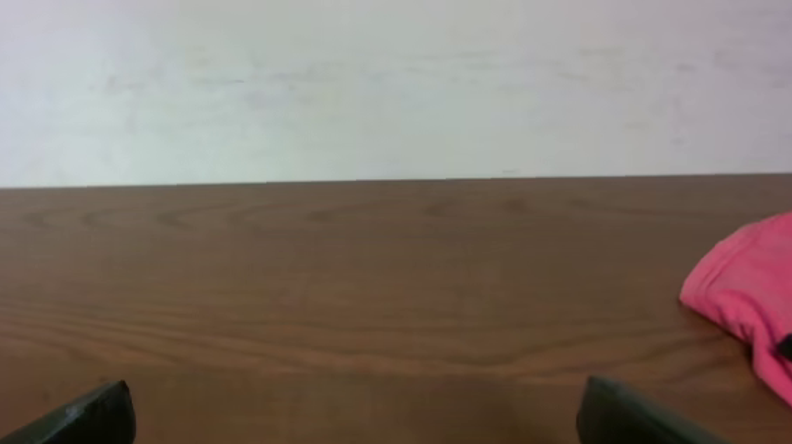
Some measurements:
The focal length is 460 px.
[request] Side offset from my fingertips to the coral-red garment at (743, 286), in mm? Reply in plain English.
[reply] To line the gripper up with the coral-red garment at (743, 286), it needs to move 296 mm to the right.
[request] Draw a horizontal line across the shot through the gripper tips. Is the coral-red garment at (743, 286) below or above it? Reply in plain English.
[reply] The coral-red garment at (743, 286) appears above the gripper tips in the shot.
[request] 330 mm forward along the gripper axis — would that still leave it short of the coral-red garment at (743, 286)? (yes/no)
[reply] No
